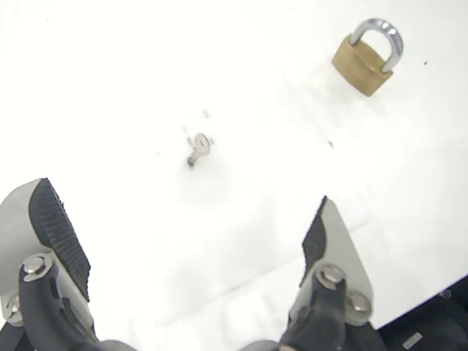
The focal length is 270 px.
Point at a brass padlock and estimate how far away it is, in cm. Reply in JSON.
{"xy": [357, 61], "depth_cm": 19.5}
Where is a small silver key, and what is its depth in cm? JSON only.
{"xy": [202, 146], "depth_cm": 23.6}
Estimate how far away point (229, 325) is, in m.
0.224
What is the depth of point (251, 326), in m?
0.220
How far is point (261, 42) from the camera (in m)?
0.236
